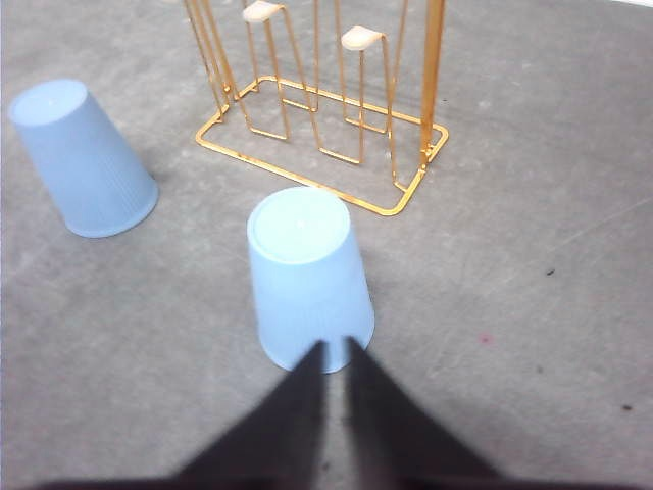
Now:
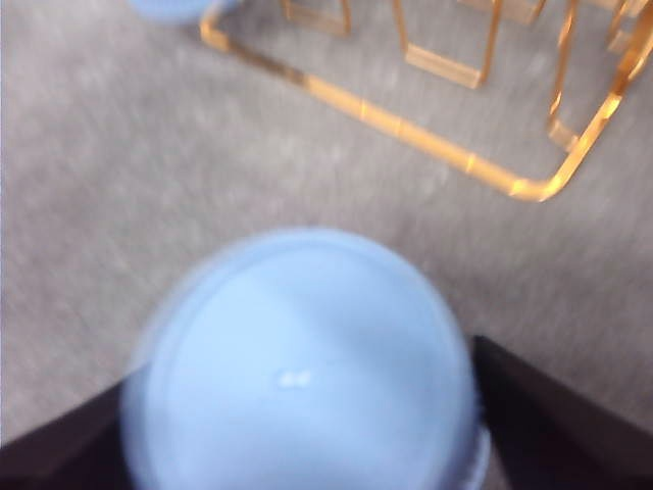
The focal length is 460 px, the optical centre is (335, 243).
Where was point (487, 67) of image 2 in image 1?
[362, 157]
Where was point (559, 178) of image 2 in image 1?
[400, 205]
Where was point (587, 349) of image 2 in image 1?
[415, 276]
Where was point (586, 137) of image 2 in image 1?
[410, 187]
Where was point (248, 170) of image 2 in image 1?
[235, 211]
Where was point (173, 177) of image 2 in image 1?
[189, 217]
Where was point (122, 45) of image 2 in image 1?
[144, 148]
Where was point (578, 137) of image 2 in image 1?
[407, 187]
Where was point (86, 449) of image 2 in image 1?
on the gripper
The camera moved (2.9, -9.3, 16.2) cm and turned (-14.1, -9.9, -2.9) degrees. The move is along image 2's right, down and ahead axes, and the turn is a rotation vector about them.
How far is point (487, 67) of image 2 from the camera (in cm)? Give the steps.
Same point in image 1: (362, 157)
Lens distortion: small
With the camera's turn undone = (362, 157) rotated by (14.1, 9.9, 2.9) degrees = (457, 31)
Parallax in y = 31 - 67 = -36 px
Pixels from centre = 31 - 243 = -212 px
Depth = (focal length * move down - pixels from centre * move ahead) / parallax = (460 * (-9.3) - (-212) * 16.2) / (-36) = (-4278 - (-3434.4)) / (-36) = -843.6 / (-36) = 23.4 cm
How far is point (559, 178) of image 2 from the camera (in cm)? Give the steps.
Same point in image 1: (400, 205)
Lens distortion: small
With the camera's turn undone = (400, 205) rotated by (14.1, 9.9, 2.9) degrees = (495, 88)
Parallax in y = 88 - 178 = -90 px
Pixels from centre = 88 - 243 = -155 px
Depth = (focal length * move down - pixels from centre * move ahead) / parallax = (460 * (-9.3) - (-155) * 16.2) / (-90) = (-4278 - (-2511)) / (-90) = -1767 / (-90) = 19.6 cm
